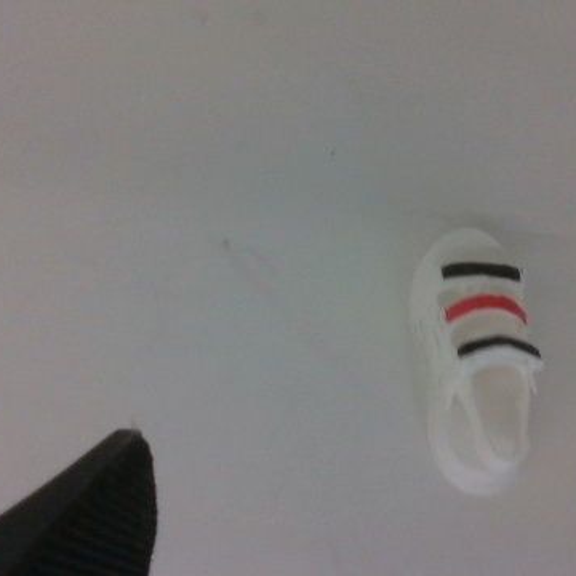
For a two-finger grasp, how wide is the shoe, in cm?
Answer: 5.8 centimeters
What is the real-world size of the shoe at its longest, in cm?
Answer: 14.2 centimeters
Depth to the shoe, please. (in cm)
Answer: 36.9 centimeters
